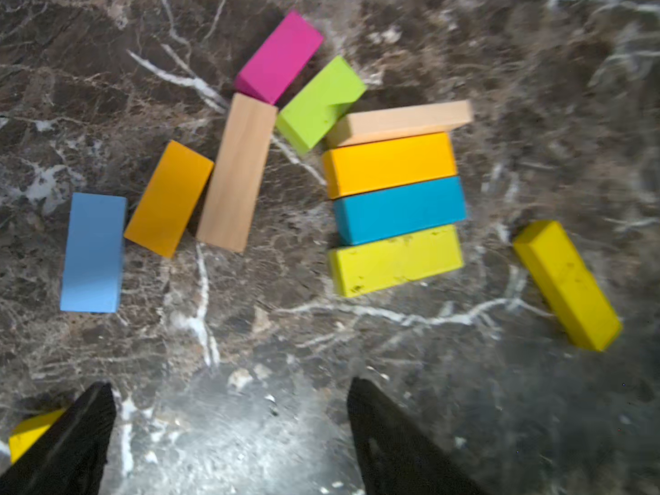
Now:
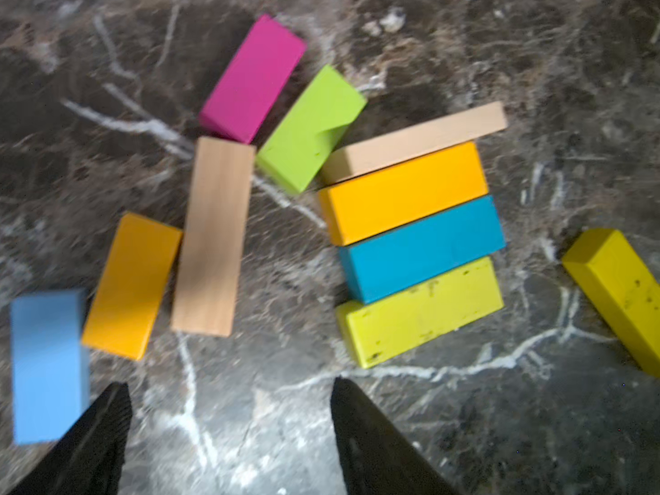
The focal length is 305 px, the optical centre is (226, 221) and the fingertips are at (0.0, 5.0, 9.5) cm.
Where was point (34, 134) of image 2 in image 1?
[102, 73]
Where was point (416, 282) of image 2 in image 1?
[395, 234]
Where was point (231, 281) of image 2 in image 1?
[248, 211]
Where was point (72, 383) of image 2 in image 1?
[113, 267]
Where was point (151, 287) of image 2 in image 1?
[185, 203]
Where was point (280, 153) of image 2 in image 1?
[296, 116]
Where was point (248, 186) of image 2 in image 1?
[269, 138]
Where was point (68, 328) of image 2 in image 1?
[114, 225]
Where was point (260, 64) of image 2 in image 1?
[287, 46]
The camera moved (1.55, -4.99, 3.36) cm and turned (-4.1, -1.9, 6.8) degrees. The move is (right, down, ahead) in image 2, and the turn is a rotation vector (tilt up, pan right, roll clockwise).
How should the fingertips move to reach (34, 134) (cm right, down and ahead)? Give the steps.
Same point in image 1: (102, 73)
Lens distortion: small, but non-square pixels can throw off triangulation
Depth ≈ 15.5 cm
Right of the camera ≈ -9.8 cm
Down from the camera ≈ -4.1 cm
From the fingertips = (right, down, depth) − fingertips = (-9.8, -4.1, 15.5) − (0.0, 5.0, 9.5) = (-9.8, -9.1, 6.0) cm
Between the fingers? no
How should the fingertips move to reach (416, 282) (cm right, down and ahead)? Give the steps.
Same point in image 1: (395, 234)
Lens distortion: small
Corrected for the turn = (395, 234) rotated by (4.1, 1.9, -6.8) degrees = (408, 191)
Shift in y = 191 − 282 = -91 px
Pixels from centre = 191 − 221 = -30 px
Depth = (focal length × move down − pixels from centre × move ahead) / shift = (305 × (-4.99) − (-30) × 3.36) / (-91) = (-1521.95 − (-100.8)) / (-91) = -1421.15 / (-91) = 15.6 cm
Right of the camera = (x − centre x) × depth / focal length = (416 − 226) × 15.6 / 305 = 9.7 cm
Down from the camera = (y − centre y) × depth / focal length = (282 − 221) × 15.6 / 305 = 3.1 cm
From the fingertips = (right, down, depth) − fingertips = (9.7, 3.1, 15.6) − (0.0, 5.0, 9.5) = (9.7, -1.9, 6.1) cm
Between the fingers? no
